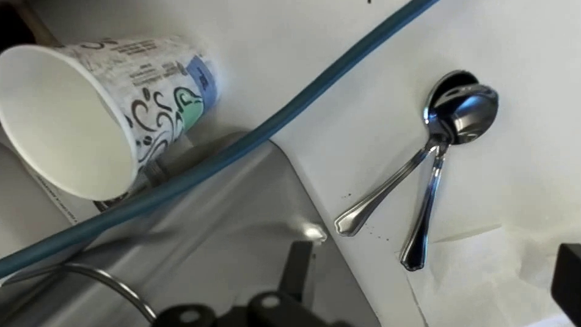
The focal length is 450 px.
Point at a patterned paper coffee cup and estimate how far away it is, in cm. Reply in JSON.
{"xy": [168, 96], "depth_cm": 26.4}
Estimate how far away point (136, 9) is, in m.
0.317
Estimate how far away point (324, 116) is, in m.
0.319
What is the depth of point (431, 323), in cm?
38.7
